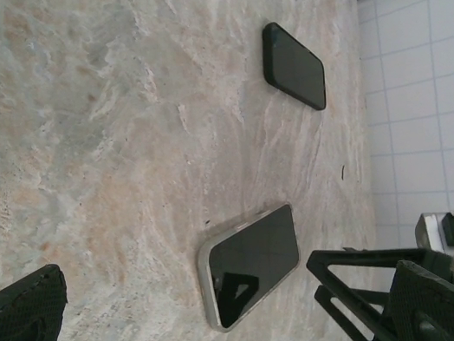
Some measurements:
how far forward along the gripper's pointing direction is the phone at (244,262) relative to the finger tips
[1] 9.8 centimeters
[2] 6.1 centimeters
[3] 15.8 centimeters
3
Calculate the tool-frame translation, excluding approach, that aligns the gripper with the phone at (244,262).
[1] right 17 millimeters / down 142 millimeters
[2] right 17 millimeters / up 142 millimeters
1
